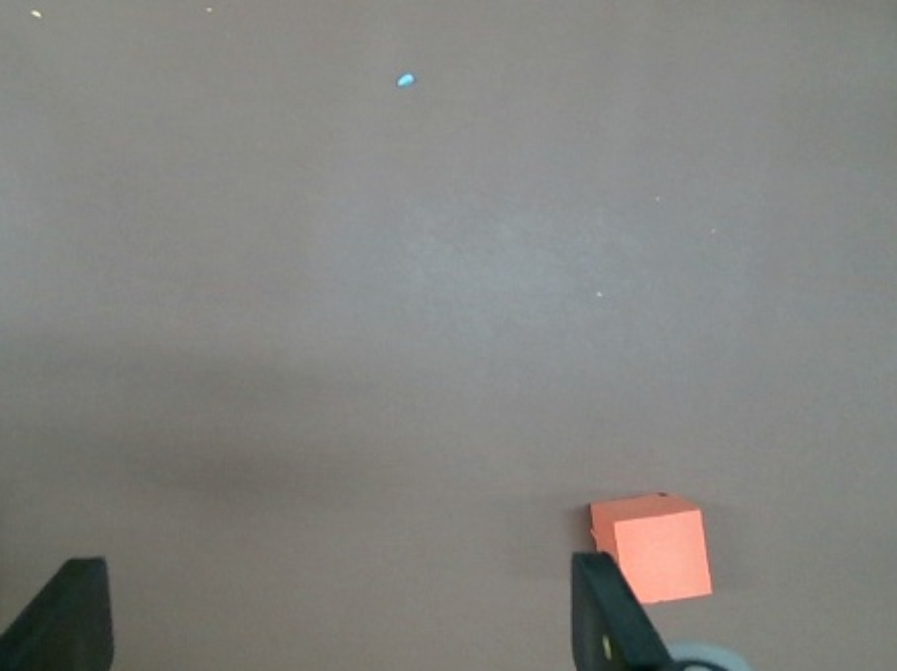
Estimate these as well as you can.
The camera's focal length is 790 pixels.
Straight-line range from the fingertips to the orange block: 0.428 metres.
